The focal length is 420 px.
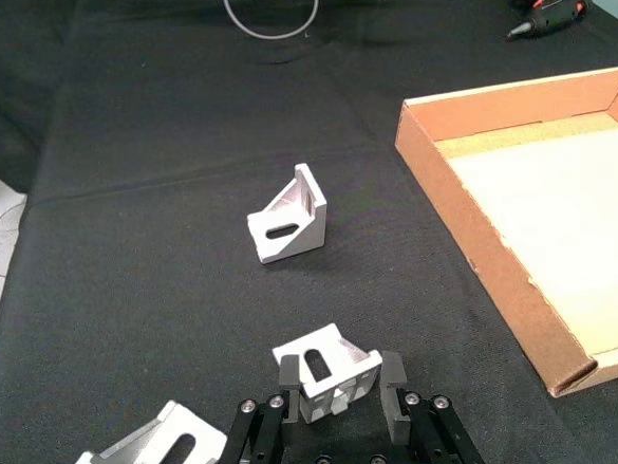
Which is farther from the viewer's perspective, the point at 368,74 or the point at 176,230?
the point at 368,74

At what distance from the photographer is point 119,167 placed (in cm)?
30.2

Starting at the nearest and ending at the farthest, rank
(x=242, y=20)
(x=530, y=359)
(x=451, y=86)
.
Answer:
1. (x=530, y=359)
2. (x=451, y=86)
3. (x=242, y=20)

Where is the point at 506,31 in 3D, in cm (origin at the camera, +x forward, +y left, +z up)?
(44.7, -21.4, 21.8)

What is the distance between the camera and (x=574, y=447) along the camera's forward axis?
0.628 feet

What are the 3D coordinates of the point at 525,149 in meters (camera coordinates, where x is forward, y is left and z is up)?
(0.321, -0.168, 0.064)

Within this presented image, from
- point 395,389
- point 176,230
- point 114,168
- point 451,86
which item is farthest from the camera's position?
point 451,86

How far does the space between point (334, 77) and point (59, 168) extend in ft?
0.785

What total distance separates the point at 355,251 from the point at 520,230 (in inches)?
4.35

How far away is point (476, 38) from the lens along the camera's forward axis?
1.424ft

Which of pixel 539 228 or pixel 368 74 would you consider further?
pixel 368 74

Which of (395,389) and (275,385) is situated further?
(275,385)

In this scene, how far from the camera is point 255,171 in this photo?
301mm

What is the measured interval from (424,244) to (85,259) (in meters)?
0.210

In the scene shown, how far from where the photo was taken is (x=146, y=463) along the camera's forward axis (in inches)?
6.83

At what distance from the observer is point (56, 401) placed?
201mm

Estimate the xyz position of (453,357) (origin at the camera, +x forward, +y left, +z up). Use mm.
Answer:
(217, -76, -66)

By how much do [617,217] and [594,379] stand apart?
0.138 meters

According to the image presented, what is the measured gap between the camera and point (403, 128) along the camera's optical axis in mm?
300

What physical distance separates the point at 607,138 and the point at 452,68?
14.7 cm

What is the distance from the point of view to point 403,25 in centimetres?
44.8

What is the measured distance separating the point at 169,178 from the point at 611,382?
0.956 feet

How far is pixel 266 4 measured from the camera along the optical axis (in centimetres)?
47.0
